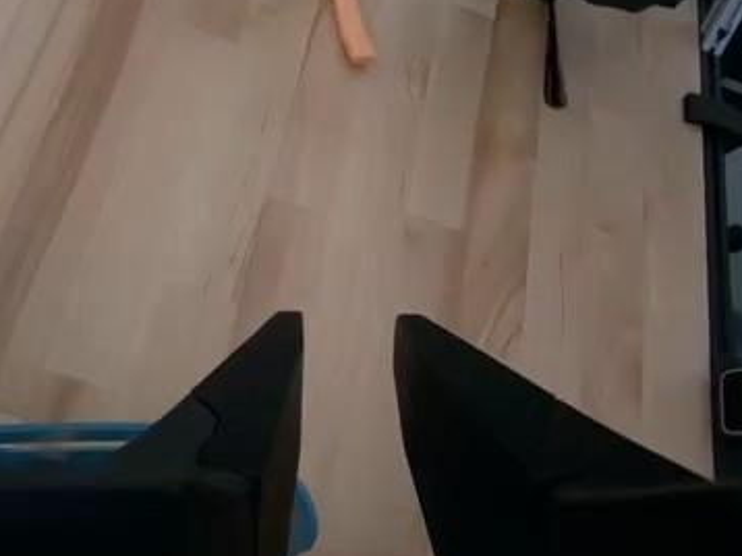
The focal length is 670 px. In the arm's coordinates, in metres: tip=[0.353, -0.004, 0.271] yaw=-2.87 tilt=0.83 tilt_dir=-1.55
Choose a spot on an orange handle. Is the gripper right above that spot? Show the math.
Orange handle: at (351, 28)
Going straight down, the gripper lands at: (185, 493)
Offset right in the picture ≈ 0.093 m
Offset up in the picture ≈ 0.309 m
Picture right, in the arm's axes = (cos(yaw), sin(yaw)) = (cos(-2.87), sin(-2.87)) = (-0.963, -0.268)
Picture up, in the arm's axes = (-sin(yaw), cos(yaw)) = (0.268, -0.963)
Move = offset right · picture right + offset up · picture up = 0.093 · (-0.963, -0.268) + 0.309 · (0.268, -0.963) = (-0.007, -0.322) m
New position = tip + move = (0.353, -0.004) + (-0.007, -0.322) = (0.346, -0.326) m
Distance to move = √((-0.007)² + (-0.322)²) = 0.322 m
Lined up (within 0.02 m)? 0.322 ≥ 0.02, so no
